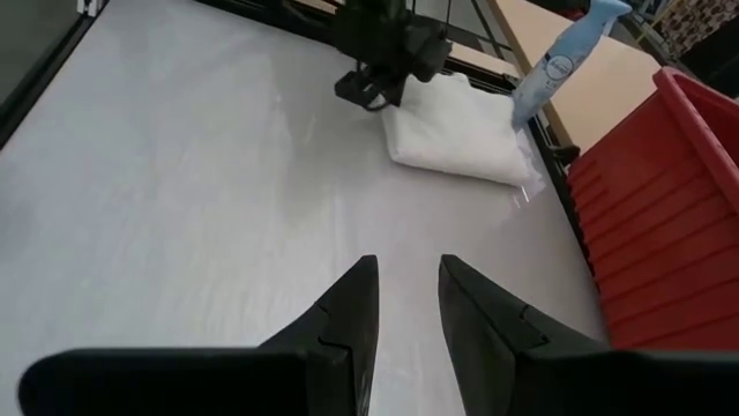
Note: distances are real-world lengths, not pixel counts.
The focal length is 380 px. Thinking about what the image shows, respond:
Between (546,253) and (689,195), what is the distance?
181mm

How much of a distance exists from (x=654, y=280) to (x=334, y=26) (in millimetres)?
473

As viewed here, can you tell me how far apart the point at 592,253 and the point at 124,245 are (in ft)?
1.90

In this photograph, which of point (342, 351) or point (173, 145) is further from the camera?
point (173, 145)

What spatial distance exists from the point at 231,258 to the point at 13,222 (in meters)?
0.18

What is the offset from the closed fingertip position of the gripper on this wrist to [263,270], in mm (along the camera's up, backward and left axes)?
(-43, -265, 117)

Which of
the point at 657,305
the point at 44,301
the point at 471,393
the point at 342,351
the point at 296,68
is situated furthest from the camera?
the point at 296,68

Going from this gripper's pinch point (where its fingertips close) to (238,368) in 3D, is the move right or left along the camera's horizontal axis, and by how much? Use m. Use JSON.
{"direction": "left", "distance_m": 0.023}

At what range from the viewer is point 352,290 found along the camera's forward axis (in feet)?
0.26

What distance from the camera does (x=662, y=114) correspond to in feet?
1.62

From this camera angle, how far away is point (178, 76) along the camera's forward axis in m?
0.48

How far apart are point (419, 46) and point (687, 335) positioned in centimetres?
42.4

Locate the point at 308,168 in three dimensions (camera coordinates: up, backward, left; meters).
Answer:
(0.053, -0.476, 0.079)

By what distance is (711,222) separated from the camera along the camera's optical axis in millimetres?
389

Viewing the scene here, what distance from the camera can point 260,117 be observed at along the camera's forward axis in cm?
49.4

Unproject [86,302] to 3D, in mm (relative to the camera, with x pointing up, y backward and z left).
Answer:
(-75, -301, 231)

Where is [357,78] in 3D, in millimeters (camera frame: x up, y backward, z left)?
(172, -490, 18)

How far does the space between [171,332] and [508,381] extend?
0.32 meters

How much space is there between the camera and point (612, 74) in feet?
3.47

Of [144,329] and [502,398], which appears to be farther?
[144,329]

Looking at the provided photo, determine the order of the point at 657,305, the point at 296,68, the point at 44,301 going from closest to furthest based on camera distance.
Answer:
1. the point at 44,301
2. the point at 657,305
3. the point at 296,68

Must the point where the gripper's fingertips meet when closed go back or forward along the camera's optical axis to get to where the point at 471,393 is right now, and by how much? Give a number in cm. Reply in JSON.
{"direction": "back", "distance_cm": 2.9}

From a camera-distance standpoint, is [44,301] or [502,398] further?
[44,301]

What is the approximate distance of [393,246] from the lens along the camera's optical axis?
1.486ft

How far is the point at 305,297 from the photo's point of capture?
1.227ft

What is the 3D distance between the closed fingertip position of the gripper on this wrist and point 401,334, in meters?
0.30

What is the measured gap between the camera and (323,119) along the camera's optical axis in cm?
53.8
